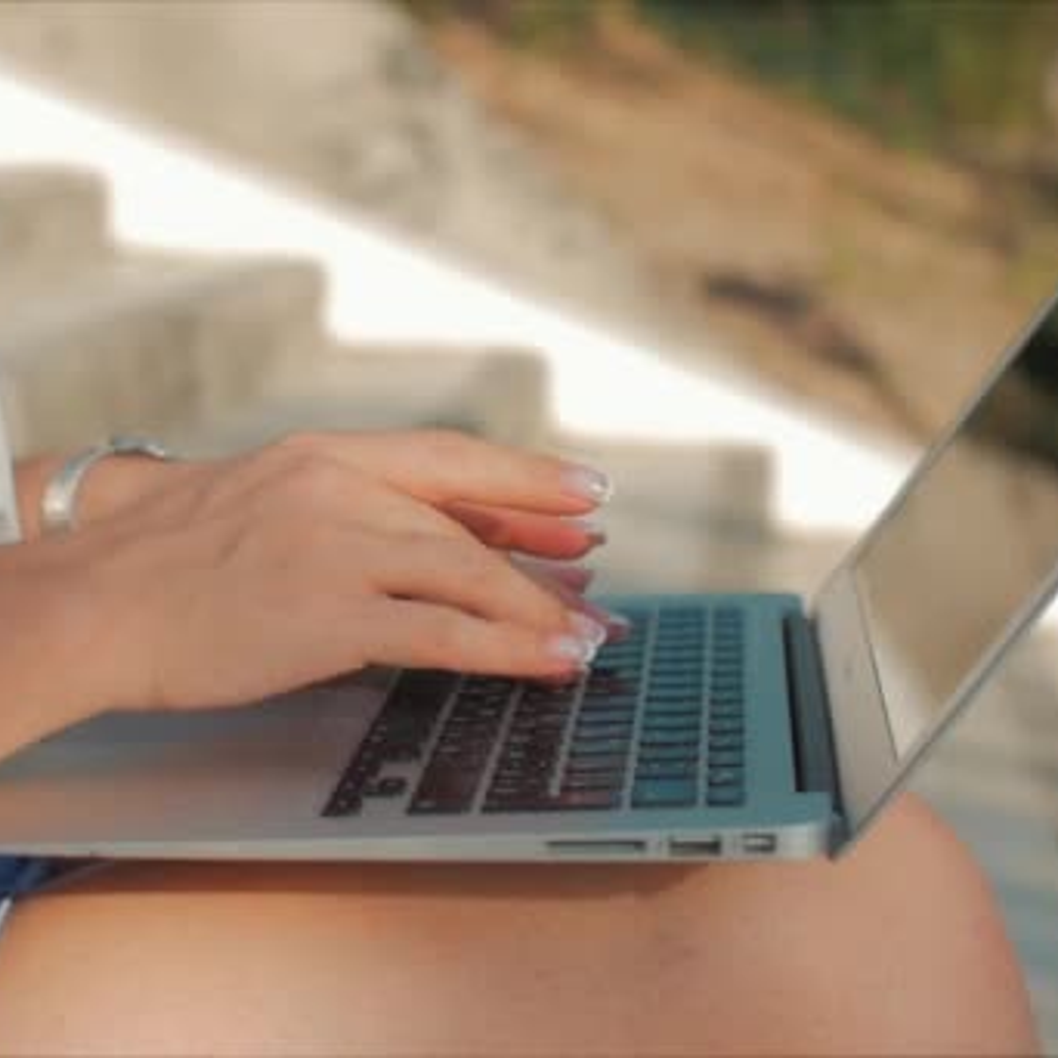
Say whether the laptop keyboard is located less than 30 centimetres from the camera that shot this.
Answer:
No
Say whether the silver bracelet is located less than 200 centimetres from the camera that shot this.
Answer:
Yes
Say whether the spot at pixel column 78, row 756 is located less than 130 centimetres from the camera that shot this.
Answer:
Yes
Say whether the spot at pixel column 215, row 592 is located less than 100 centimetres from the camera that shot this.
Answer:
Yes
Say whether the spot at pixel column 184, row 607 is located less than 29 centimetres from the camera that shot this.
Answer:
No
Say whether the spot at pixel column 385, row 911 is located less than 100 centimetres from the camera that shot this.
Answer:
Yes
